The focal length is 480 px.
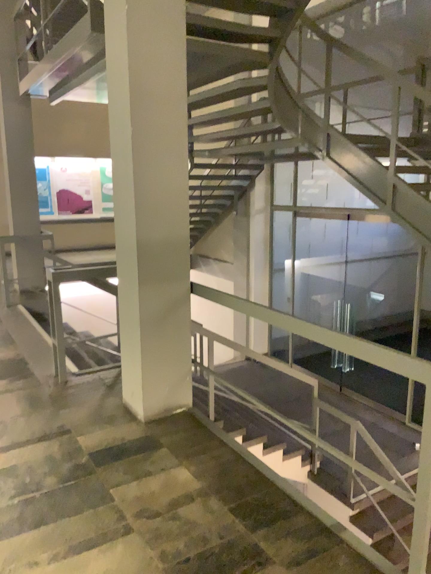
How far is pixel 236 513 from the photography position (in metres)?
2.24

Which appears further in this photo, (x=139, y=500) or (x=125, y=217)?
(x=125, y=217)

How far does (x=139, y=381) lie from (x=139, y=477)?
2.37 ft

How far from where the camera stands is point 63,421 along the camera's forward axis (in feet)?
10.2

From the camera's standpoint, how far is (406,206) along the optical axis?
14.0ft

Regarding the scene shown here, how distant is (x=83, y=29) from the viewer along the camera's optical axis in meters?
3.76

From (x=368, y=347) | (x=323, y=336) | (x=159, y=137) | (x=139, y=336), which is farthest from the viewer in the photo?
(x=139, y=336)

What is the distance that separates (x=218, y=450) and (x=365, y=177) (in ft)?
9.91

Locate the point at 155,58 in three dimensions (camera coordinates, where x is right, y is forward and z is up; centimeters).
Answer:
(-34, 276, 129)

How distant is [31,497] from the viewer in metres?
2.36

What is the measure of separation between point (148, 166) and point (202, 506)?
1921 millimetres

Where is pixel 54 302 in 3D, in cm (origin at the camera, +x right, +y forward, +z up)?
(-128, 379, -18)

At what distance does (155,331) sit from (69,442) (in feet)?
2.72

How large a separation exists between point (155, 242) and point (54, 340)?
1498 mm

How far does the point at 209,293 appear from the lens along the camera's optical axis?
3.00 meters

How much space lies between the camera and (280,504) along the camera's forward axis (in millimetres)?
2293

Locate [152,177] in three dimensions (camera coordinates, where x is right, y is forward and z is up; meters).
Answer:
(-0.38, 2.92, 0.63)

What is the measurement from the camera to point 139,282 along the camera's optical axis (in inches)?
120

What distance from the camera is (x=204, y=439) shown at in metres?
2.89

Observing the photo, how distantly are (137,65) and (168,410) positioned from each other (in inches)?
85.8

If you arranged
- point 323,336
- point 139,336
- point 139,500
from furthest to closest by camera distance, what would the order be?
1. point 139,336
2. point 139,500
3. point 323,336

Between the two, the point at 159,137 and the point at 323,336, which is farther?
the point at 159,137

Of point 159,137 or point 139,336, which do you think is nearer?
point 159,137
